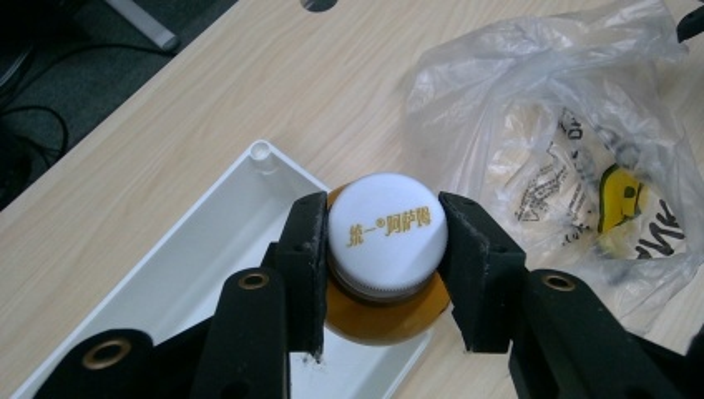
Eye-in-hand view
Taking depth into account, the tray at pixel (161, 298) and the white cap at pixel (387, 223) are 29.8 cm apart.
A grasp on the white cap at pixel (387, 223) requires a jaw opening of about 3.0 cm.
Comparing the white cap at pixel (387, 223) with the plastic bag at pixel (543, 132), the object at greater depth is the plastic bag.
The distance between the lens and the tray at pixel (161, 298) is 31.7 cm.
